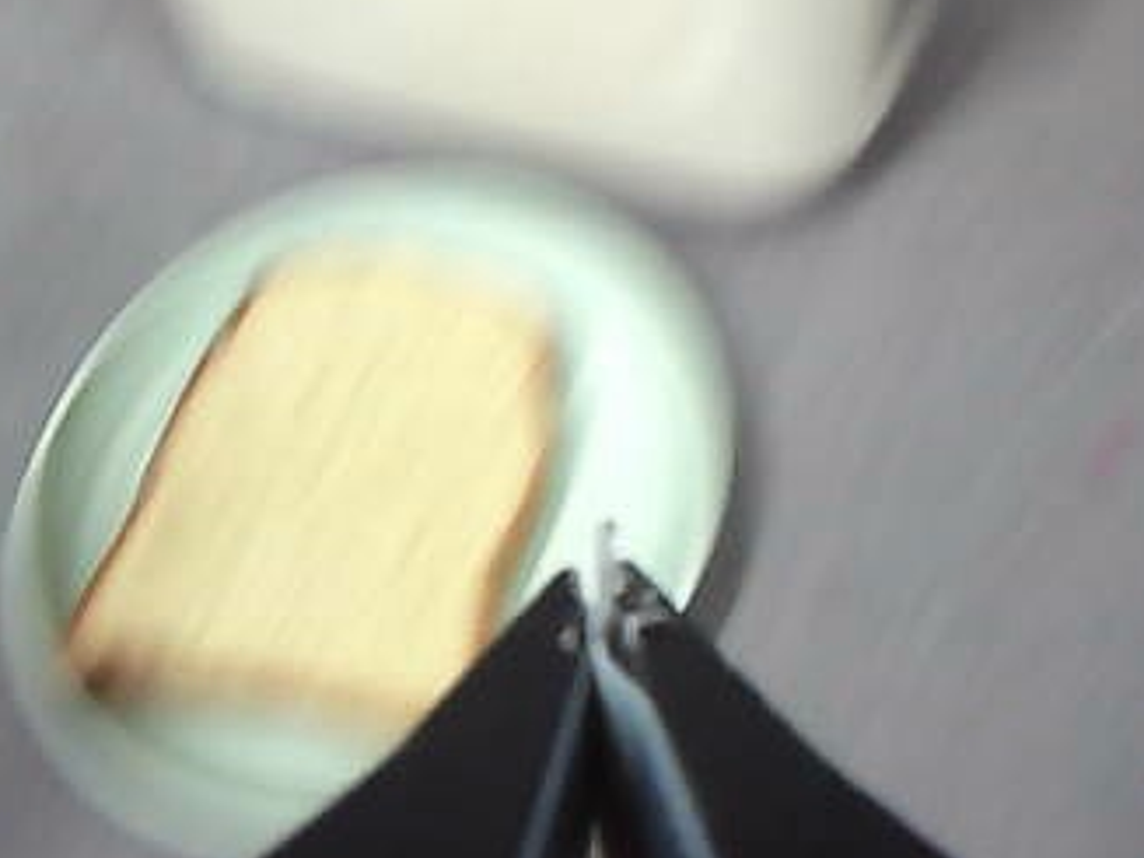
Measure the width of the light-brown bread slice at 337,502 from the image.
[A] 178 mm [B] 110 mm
B
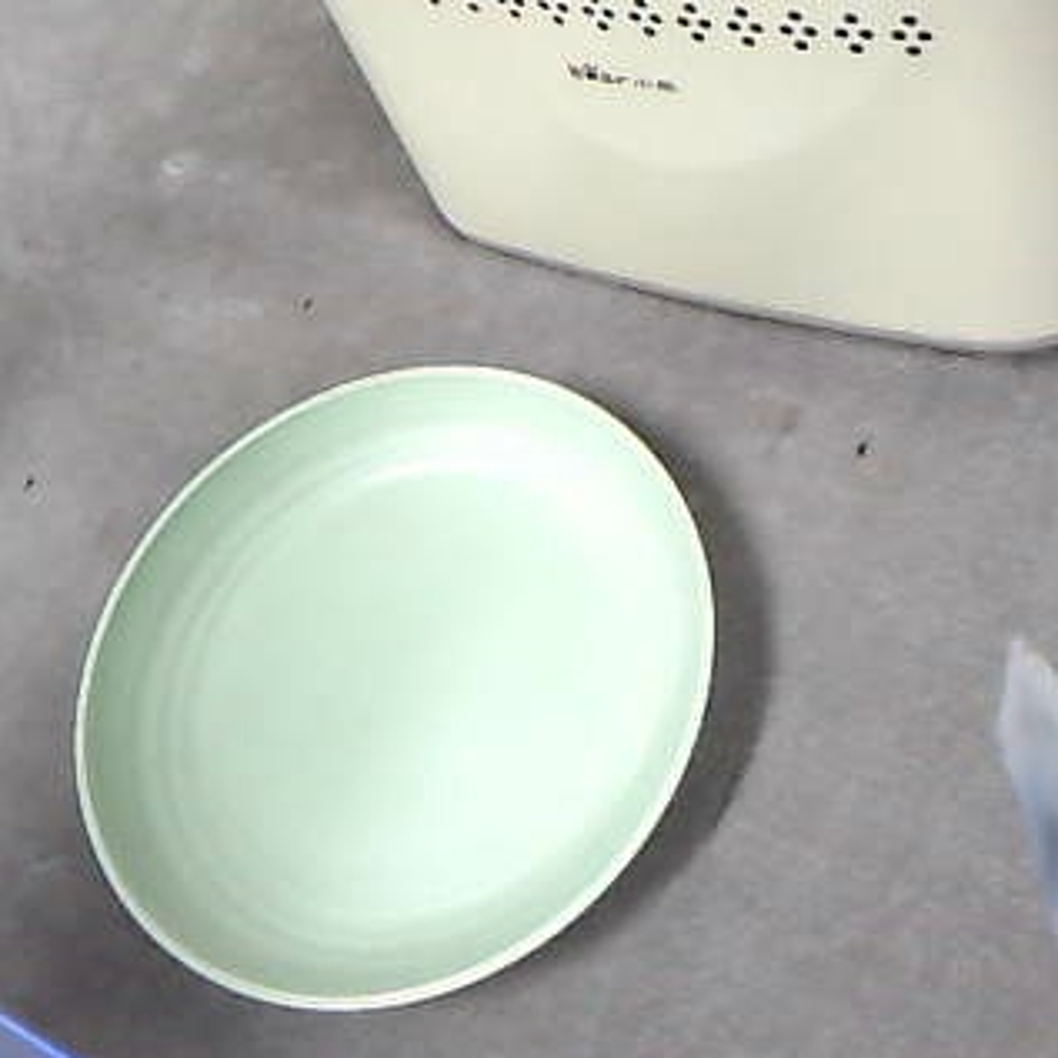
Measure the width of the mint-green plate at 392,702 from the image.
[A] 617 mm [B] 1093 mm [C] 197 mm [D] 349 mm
C
